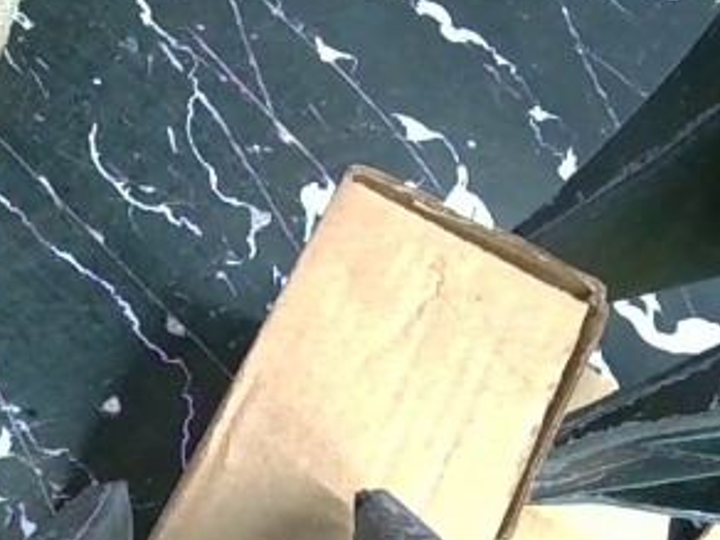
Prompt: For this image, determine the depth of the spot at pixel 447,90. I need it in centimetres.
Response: 30.5 centimetres

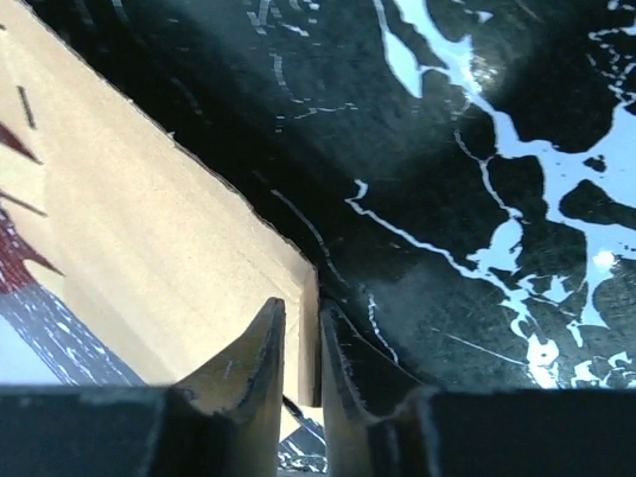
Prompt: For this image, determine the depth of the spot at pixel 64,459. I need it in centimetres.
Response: 3.0 centimetres

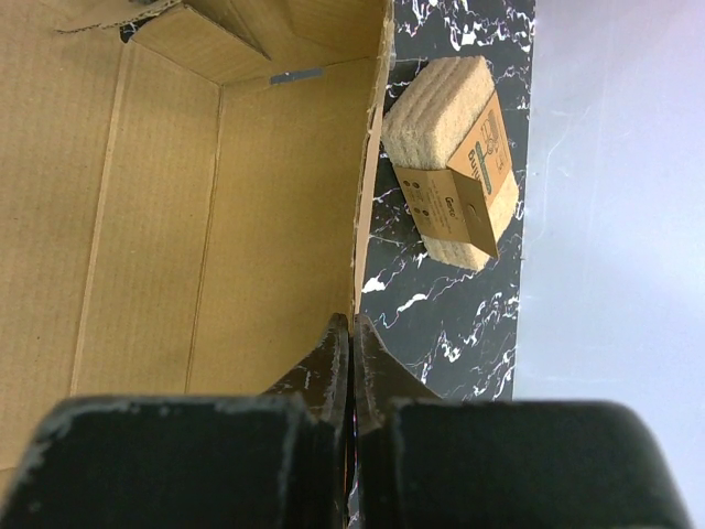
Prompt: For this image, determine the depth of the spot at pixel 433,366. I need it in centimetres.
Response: 45.3 centimetres

